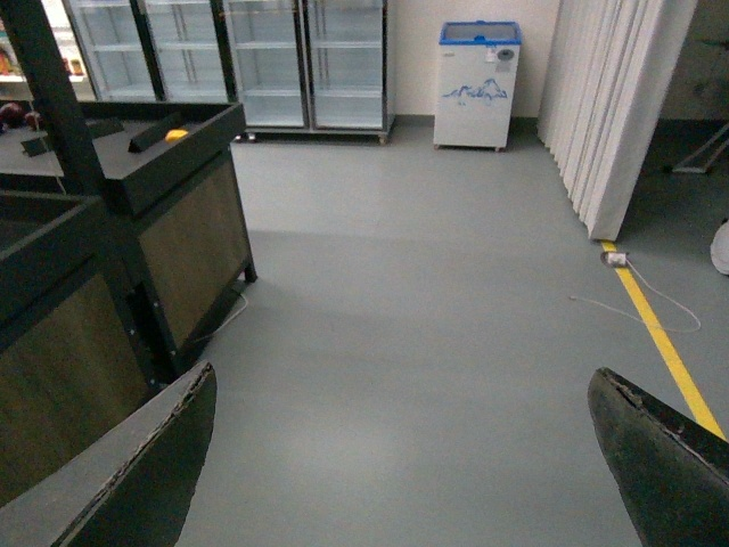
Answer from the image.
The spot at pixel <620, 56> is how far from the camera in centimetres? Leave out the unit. 189.4
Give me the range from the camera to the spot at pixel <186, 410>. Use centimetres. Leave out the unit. 8.3
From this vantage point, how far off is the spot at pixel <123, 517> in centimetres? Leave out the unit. 6.8
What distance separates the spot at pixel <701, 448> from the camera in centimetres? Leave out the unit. 7.3
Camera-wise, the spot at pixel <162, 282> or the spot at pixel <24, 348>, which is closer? spot at pixel <24, 348>
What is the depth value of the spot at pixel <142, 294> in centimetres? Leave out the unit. 113.4
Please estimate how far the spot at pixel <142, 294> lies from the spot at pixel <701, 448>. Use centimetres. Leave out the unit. 122.5
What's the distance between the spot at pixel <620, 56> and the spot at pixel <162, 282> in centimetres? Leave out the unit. 199.7
